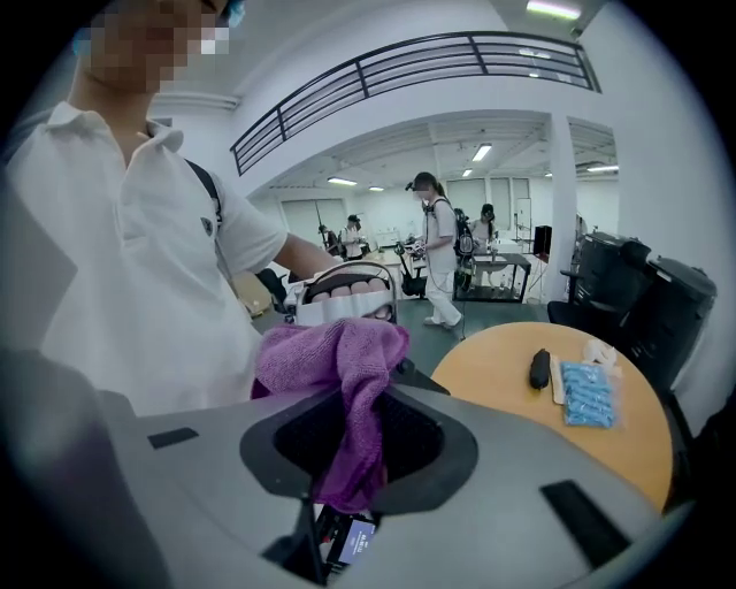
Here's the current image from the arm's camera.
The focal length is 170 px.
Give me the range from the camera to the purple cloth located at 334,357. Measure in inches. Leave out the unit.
3.9
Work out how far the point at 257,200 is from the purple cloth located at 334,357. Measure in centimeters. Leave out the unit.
517.8
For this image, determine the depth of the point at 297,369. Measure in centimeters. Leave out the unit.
9.8
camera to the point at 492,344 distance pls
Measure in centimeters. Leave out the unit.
61.6
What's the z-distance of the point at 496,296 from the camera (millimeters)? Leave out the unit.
2100
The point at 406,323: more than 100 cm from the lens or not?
yes
